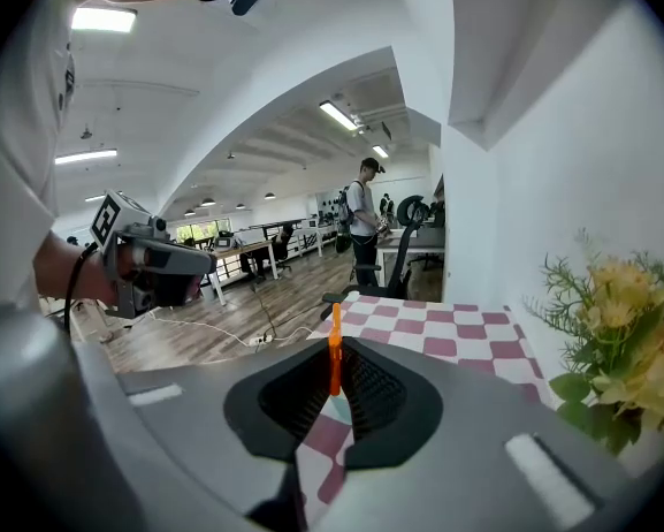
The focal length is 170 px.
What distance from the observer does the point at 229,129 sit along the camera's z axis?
4.743 feet

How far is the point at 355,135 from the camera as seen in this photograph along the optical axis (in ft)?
10.58

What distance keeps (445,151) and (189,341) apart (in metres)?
2.80

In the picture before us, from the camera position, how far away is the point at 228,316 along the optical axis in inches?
85.89

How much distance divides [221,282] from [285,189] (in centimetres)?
344.8

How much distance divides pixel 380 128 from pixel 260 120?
9.162 ft

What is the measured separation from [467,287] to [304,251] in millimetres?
4884

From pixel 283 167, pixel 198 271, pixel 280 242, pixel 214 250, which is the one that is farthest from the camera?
pixel 283 167

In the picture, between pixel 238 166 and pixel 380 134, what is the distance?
4063 mm

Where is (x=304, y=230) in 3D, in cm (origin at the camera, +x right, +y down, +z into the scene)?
(-76.1, -95.5, 466.8)

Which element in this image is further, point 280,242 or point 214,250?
point 280,242

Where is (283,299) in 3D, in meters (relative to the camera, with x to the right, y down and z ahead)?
(-0.716, 0.505, 2.534)

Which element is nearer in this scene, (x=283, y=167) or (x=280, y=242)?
(x=280, y=242)

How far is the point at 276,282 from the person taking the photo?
320.9 cm

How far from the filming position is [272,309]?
2288mm

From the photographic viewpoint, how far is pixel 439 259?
9.779 ft

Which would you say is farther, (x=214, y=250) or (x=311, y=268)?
(x=311, y=268)

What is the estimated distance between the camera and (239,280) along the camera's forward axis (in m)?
3.51

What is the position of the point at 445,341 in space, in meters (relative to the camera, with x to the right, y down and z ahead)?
(0.294, 0.203, 0.387)

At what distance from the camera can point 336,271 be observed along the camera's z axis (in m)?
3.55

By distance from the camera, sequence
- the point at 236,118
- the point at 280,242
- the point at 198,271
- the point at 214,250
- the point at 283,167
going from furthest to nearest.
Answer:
the point at 283,167 > the point at 280,242 > the point at 214,250 > the point at 236,118 > the point at 198,271

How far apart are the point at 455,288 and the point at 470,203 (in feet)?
1.40

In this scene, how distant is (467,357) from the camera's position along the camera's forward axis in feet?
1.05
